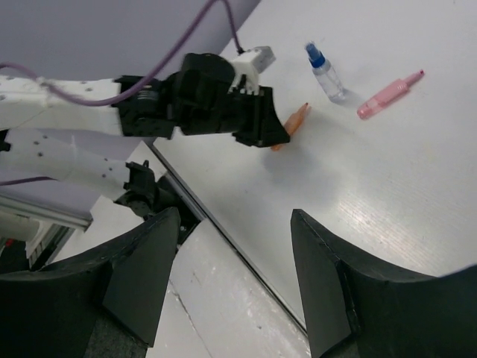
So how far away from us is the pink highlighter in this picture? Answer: It's about 46.1 cm away.
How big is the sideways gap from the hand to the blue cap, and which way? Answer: From here, 11.6 cm right.
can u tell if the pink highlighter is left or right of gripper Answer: Easy: right.
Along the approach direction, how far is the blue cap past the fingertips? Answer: Approx. 35.4 cm.
